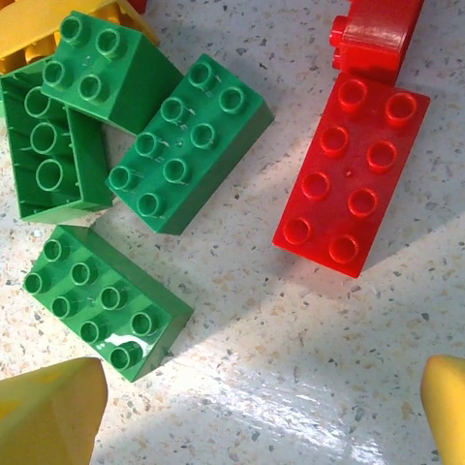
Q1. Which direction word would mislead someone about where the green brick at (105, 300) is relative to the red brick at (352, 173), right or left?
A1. right

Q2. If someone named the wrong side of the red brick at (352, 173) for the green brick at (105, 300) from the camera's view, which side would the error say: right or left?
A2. right

